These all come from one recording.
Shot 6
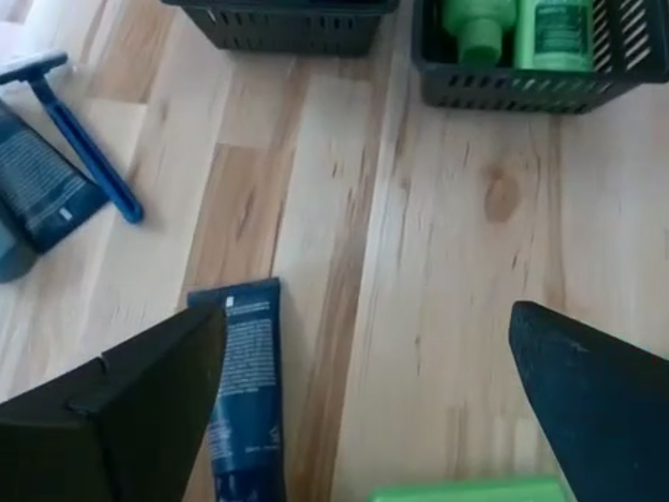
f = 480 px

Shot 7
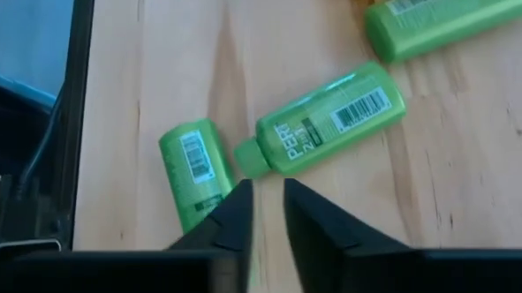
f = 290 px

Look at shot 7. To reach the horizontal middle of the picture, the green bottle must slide left.
